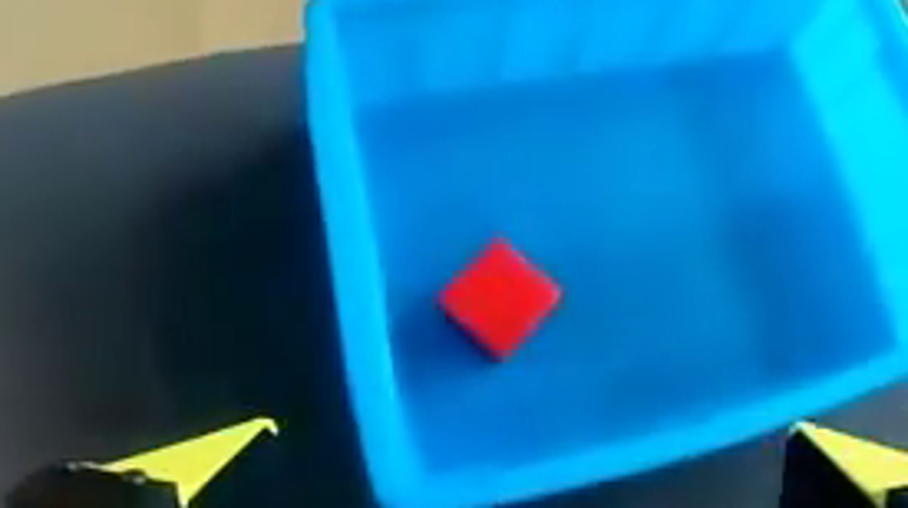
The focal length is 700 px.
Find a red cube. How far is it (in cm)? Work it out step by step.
Pixel: (500, 301)
Edge pixels: (465, 331), (533, 264)
Apparent size = sqrt((533 - 465)^2 + (331 - 264)^2) = 95 px
Real size ≈ 3.2 cm
Distance = focal length * real size / apparent size = 700 * 3.2 / 95 = 23.6 cm
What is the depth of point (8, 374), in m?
0.22
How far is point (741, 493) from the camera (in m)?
0.24
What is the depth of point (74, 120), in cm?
27.0
